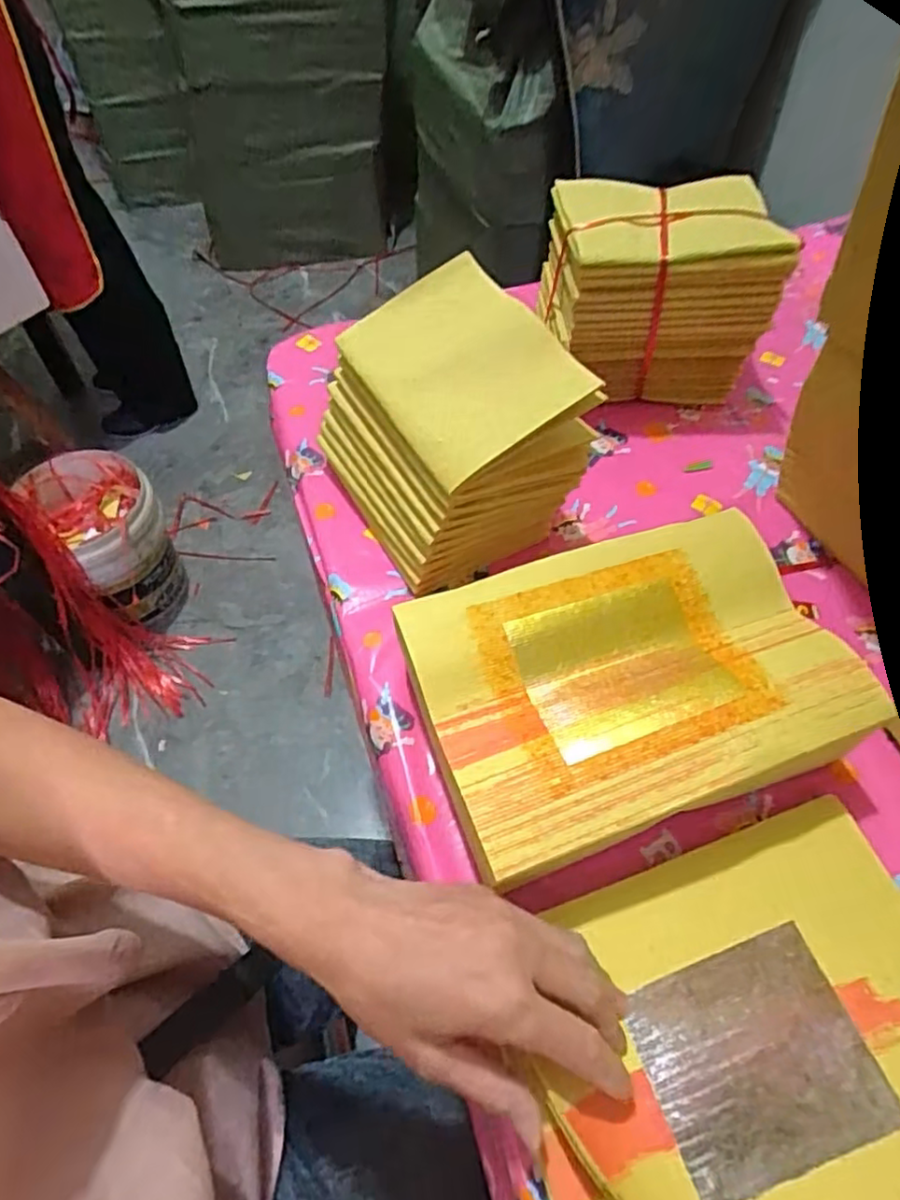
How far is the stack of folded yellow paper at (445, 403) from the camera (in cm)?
47.3
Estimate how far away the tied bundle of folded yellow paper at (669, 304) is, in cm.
56.6
